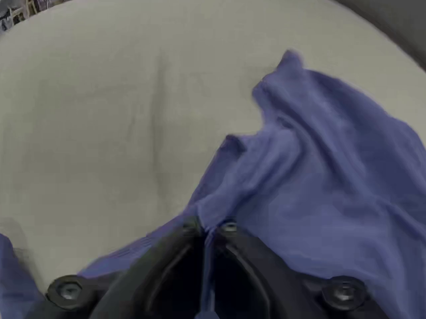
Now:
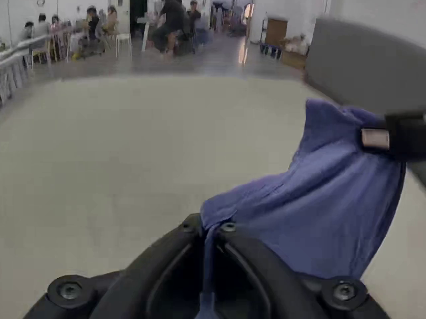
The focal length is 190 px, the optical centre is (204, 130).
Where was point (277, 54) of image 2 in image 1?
out of view
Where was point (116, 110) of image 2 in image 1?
[75, 15]
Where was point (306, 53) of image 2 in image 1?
out of view
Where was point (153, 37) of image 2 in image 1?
out of view
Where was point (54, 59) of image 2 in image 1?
[33, 13]
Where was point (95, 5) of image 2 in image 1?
out of view
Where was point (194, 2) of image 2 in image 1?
out of view
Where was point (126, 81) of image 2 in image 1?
out of view
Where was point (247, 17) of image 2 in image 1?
out of view
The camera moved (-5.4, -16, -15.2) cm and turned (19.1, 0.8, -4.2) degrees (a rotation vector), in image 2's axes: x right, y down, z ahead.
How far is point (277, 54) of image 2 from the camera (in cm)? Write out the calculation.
Same point in image 1: out of view, so can't triangulate
Depth by eye: about 505.2 cm
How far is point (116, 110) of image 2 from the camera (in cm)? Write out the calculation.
Same point in image 1: (75, 15)
Lens distortion: too large to triangulate
Depth by eye: about 71.0 cm
